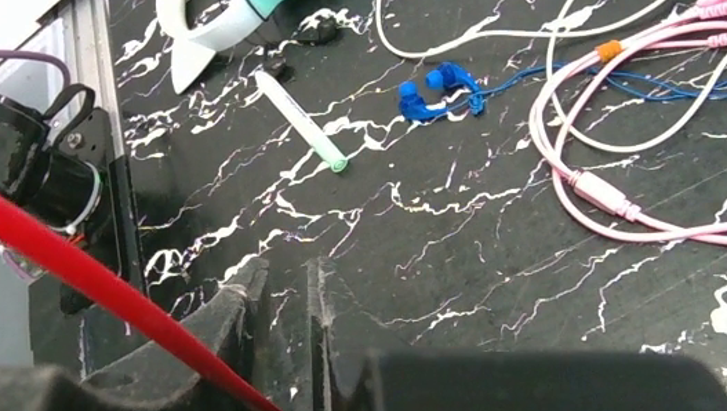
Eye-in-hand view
What's the distance from my viewpoint to the point at 309,240? Measure in inches. Roughly is fine. Leave out the unit. 15
What's the length of the vector from the point at 124,393 to the point at 309,240? Measure in inches. Roughly is fine. Leave out the unit. 13
How far away from the viewer does the point at 596,174 sit? Measure in inches. Roughly is fine. Leave out the unit. 13
Okay, the point at 124,393 versus the point at 639,44: which one's closer to the camera? point at 124,393
Depth estimate for the point at 357,240, please. Measure in inches. Roughly is fine. Leave out the unit. 15
